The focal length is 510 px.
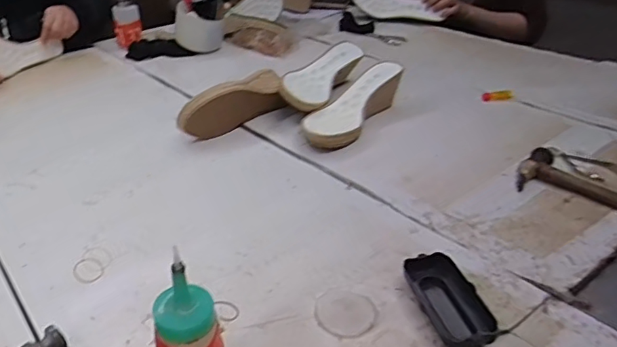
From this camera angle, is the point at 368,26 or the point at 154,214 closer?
the point at 154,214

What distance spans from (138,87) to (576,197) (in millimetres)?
805

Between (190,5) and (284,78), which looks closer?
(284,78)

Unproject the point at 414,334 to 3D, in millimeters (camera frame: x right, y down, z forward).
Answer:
(99, 154, 515)

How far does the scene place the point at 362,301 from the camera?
0.542 meters

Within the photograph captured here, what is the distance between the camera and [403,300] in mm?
547

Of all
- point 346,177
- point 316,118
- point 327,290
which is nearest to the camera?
point 327,290

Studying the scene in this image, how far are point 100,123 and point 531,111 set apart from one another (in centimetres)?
77.3

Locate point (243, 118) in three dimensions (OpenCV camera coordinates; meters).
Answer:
(-0.113, -0.095, 0.871)

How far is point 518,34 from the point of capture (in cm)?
141.1

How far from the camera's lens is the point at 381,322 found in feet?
1.708

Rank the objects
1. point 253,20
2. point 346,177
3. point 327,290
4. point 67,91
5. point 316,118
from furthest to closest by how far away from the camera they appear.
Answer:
1. point 253,20
2. point 67,91
3. point 316,118
4. point 346,177
5. point 327,290

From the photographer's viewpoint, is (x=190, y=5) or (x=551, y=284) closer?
(x=551, y=284)

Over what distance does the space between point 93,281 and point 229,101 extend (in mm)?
391

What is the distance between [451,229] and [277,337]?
27.3 centimetres

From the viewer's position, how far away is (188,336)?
35.1 cm

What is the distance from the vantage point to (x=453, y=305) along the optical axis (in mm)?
541

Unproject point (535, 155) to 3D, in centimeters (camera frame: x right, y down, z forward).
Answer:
(31.5, -2.7, 77.4)

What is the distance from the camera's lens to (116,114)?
3.087ft

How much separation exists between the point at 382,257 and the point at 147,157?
1.307 feet

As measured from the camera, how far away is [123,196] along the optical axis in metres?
0.685

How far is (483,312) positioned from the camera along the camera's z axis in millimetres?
509

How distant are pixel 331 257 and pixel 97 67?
0.812 m
